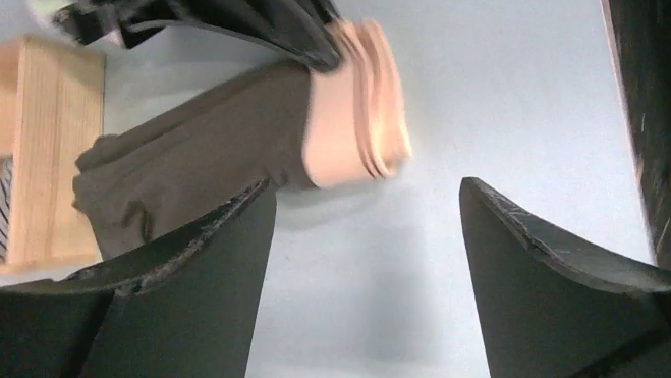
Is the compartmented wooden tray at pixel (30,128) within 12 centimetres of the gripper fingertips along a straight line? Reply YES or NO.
NO
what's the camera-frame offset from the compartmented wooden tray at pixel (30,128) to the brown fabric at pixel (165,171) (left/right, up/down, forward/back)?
right by 10.2 centimetres, then down by 2.6 centimetres, then back by 2.3 centimetres
